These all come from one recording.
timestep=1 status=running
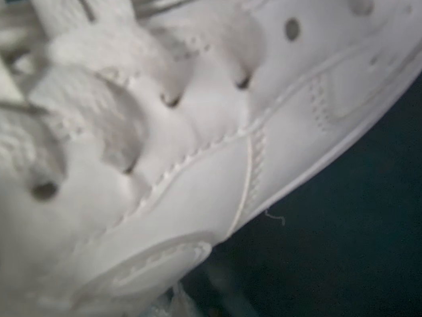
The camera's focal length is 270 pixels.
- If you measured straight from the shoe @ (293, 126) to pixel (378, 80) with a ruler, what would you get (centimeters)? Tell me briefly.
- From the shoe @ (293, 126) to pixel (378, 80) it is 3.0 centimeters.
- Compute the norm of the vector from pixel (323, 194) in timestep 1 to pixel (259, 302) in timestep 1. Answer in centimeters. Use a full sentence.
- Pixel (323, 194) in timestep 1 and pixel (259, 302) in timestep 1 are 5.3 centimeters apart.
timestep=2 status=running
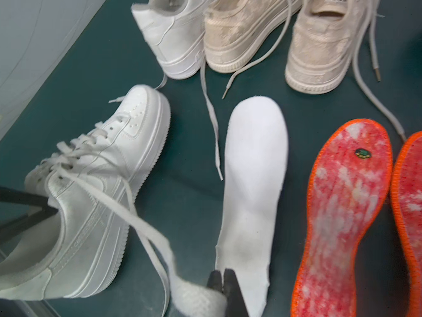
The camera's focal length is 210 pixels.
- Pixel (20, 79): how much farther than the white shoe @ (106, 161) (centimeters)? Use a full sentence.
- Pixel (20, 79) is farther from the camera than the white shoe @ (106, 161) by 27.5 centimeters.
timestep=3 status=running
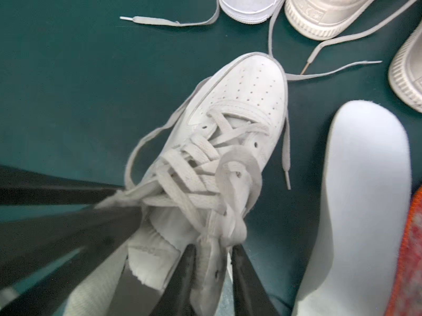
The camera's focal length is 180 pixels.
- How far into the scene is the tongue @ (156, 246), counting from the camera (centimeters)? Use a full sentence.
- The distance between the lens and the tongue @ (156, 246) is 10.9 centimeters.
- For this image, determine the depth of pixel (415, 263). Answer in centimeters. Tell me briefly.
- Pixel (415, 263) is at a depth of 17.1 centimeters.
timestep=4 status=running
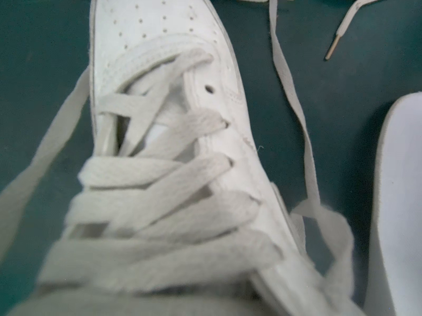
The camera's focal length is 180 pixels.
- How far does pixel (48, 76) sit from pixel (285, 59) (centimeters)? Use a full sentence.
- The real-world distance between pixel (285, 59) and pixel (48, 76) is approximately 18.9 centimeters.
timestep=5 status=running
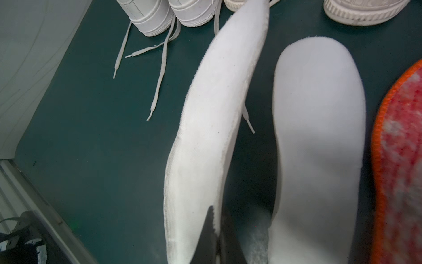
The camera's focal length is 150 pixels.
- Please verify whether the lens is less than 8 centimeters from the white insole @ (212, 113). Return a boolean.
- false
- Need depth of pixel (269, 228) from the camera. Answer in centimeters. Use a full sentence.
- The distance from the camera to pixel (269, 228) comes out to 14.6 centimeters.
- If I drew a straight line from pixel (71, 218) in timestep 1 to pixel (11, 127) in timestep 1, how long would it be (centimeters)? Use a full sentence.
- The Euclidean distance from pixel (71, 218) in timestep 1 to pixel (11, 127) in timestep 1 measures 1.9 centimeters.
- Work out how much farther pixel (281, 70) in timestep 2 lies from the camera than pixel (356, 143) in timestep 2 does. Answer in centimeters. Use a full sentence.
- Relative to pixel (356, 143) in timestep 2, pixel (281, 70) in timestep 2 is further back by 8.5 centimeters.
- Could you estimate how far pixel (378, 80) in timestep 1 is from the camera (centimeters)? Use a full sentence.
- Pixel (378, 80) in timestep 1 lies at roughly 8.3 centimeters from the camera.
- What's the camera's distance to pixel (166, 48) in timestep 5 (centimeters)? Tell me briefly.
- The scene depth at pixel (166, 48) in timestep 5 is 27.5 centimeters.
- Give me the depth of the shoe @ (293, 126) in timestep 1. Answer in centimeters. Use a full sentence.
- Along the camera's viewing axis, the shoe @ (293, 126) in timestep 1 is 7.1 centimeters out.
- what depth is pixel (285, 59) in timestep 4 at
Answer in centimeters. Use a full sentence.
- Relative to the camera, pixel (285, 59) in timestep 4 sits at a depth of 13.6 centimeters.
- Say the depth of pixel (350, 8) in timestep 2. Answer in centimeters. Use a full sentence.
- The estimated depth of pixel (350, 8) in timestep 2 from the camera is 25.2 centimeters.
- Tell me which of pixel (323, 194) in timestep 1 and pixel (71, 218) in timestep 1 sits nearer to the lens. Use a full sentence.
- The nearer to the camera, of pixel (323, 194) in timestep 1 and pixel (71, 218) in timestep 1, is pixel (71, 218) in timestep 1.
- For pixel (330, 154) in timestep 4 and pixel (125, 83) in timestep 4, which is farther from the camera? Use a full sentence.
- Of pixel (330, 154) in timestep 4 and pixel (125, 83) in timestep 4, the one with the larger depth is pixel (330, 154) in timestep 4.
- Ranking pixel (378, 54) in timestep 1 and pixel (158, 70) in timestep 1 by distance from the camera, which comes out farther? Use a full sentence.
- Comparing pixel (378, 54) in timestep 1 with pixel (158, 70) in timestep 1, the object at greater depth is pixel (378, 54) in timestep 1.
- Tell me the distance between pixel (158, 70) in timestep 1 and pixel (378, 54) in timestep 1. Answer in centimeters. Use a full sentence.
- distance from pixel (158, 70) in timestep 1 to pixel (378, 54) in timestep 1 is roughly 5.9 centimeters
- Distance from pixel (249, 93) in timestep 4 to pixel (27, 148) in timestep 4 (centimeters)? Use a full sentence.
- The distance of pixel (27, 148) in timestep 4 from pixel (249, 93) in timestep 4 is about 17.8 centimeters.
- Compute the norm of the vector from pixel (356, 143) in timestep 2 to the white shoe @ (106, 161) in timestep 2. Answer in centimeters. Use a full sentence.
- The segment joining pixel (356, 143) in timestep 2 and the white shoe @ (106, 161) in timestep 2 has a length of 30.0 centimeters.
